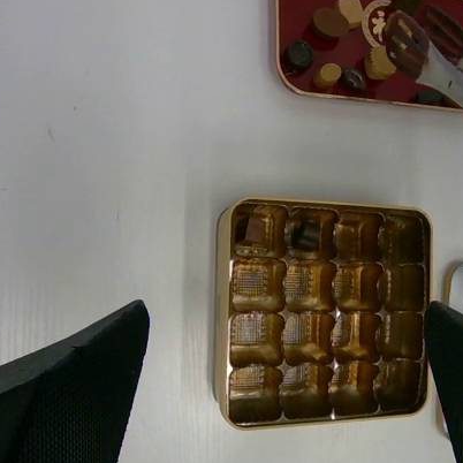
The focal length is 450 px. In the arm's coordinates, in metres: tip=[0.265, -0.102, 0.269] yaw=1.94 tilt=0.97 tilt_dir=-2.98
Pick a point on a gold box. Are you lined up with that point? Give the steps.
Gold box: at (224, 325)
Spot straight below the gripper: (203, 296)
Error right in the image ≈ 0.012 m
Error up in the image ≈ -0.021 m
Image right, in the arm's axes = (cos(yaw), sin(yaw)) = (cos(1.94), sin(1.94)) = (-0.361, 0.933)
Image up, in the arm's axes = (-sin(yaw), cos(yaw)) = (-0.933, -0.361)
Move = error right · image right + error up · image up = 0.012 · (-0.361, 0.933) + (-0.021) · (-0.933, -0.361) = (0.015, 0.019) m
New position = tip + move = (0.265, -0.102) + (0.015, 0.019) = (0.280, -0.083) m
Distance to move = √(0.015² + 0.019²) = 0.024 m
Lined up (within 0.02 m)? 0.024 ≥ 0.02, so no
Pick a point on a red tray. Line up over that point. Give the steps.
Red tray: at (297, 5)
Spot straight below the gripper: (203, 296)
Error right in the image ≈ 0.082 m
Error up in the image ≈ 0.271 m
Image right, in the arm's axes = (cos(yaw), sin(yaw)) = (cos(1.94), sin(1.94)) = (-0.361, 0.933)
Image up, in the arm's axes = (-sin(yaw), cos(yaw)) = (-0.933, -0.361)
Move = error right · image right + error up · image up = 0.082 · (-0.361, 0.933) + 0.271 · (-0.933, -0.361) = (-0.282, -0.021) m
New position = tip + move = (0.265, -0.102) + (-0.282, -0.021) = (-0.017, -0.123) m
Distance to move = √((-0.282)² + (-0.021)²) = 0.283 m
Lined up before the move (within 0.02 m)? 0.283 ≥ 0.02, so no
